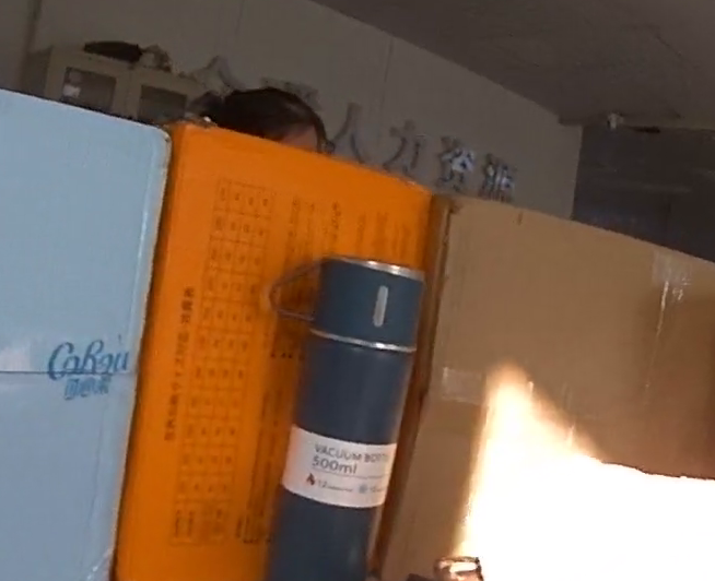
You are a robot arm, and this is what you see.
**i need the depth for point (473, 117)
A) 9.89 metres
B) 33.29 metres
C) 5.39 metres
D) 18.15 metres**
C)

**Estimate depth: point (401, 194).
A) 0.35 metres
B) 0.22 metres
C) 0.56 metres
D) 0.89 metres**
C)

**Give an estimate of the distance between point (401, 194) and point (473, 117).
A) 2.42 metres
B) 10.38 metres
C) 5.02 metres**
C)

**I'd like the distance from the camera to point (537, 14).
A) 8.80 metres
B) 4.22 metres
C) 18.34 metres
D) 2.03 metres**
B)

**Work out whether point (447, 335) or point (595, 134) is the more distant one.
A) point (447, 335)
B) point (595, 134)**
B)

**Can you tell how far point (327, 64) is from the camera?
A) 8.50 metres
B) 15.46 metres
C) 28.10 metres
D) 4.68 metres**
D)

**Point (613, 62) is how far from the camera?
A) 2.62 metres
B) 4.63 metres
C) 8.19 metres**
B)

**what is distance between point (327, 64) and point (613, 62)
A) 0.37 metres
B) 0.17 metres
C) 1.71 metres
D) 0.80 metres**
C)

